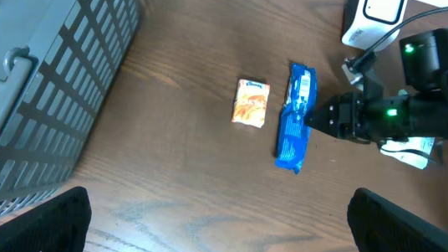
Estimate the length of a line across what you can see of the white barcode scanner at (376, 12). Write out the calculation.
Physical span ≈ 10.4 cm
Opposite edges: (346, 4), (401, 19)
Span in pixels = √((401 - 346)² + (19 - 4)²) = 57 px
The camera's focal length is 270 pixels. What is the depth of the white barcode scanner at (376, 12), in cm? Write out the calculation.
Depth = focal length · physical span / span in pixels = 270 · 10.4 / 57 = 49.3 cm
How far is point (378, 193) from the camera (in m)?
0.466
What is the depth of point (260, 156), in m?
0.461
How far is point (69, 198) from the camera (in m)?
0.088
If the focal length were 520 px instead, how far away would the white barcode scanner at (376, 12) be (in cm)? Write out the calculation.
Depth = focal length · physical span / span in pixels = 520 · 10.4 / 57 = 94.9 cm
